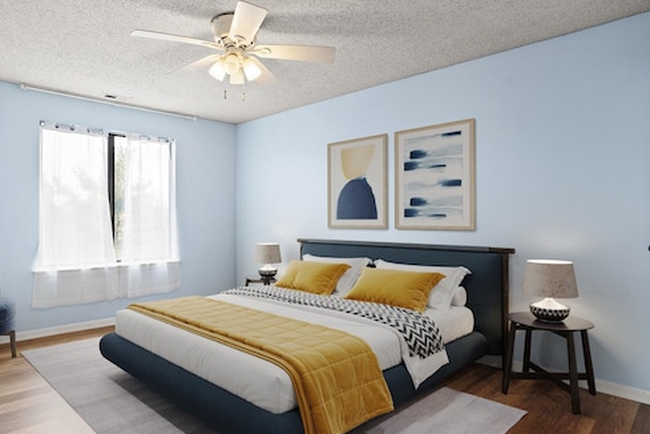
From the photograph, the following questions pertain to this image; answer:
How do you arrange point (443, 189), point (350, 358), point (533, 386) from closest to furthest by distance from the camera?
point (350, 358) < point (533, 386) < point (443, 189)

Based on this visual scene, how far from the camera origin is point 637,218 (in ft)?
9.87

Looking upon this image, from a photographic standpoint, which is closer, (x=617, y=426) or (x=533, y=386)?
(x=617, y=426)

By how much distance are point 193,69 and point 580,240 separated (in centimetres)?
315

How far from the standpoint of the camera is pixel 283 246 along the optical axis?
215 inches

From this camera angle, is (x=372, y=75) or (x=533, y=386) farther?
(x=372, y=75)

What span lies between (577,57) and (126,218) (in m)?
4.72

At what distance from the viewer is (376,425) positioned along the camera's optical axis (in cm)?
251

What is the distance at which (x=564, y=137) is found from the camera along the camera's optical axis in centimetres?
334

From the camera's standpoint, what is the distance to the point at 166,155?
5.34 meters

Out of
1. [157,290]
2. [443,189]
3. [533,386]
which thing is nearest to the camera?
[533,386]

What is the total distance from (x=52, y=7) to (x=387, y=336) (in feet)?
9.92

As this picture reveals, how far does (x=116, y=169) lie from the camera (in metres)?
4.94

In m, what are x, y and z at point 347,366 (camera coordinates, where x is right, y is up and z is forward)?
(0.12, -0.81, 2.27)

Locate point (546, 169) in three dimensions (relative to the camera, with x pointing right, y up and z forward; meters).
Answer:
(1.71, 0.36, 3.42)

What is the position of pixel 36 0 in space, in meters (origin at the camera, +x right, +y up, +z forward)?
(-1.82, 1.36, 2.59)

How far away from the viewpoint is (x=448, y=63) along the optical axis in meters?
3.88

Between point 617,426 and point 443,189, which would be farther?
point 443,189

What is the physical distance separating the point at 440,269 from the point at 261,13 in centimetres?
245

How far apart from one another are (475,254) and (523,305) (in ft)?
1.77

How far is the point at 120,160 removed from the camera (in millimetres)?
4967

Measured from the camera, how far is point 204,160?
19.0ft

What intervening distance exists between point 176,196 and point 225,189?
0.81 metres
